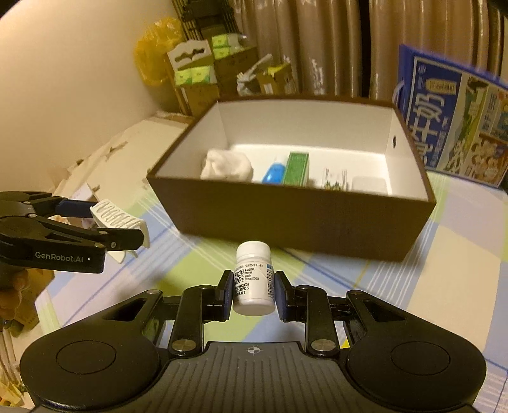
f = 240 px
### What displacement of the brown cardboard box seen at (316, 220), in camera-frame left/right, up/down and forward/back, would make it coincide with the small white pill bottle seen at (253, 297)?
left 2.7 in, then down 1.6 in, then back 5.2 in

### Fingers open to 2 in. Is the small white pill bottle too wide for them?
no

